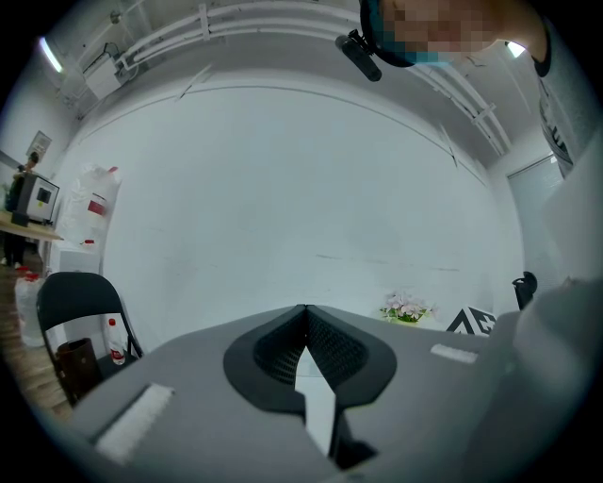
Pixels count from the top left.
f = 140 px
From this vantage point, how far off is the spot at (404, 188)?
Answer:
~66.2 cm
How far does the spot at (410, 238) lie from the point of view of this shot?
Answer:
~61.7 cm
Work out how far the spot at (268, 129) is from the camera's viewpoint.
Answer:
~60.4 cm
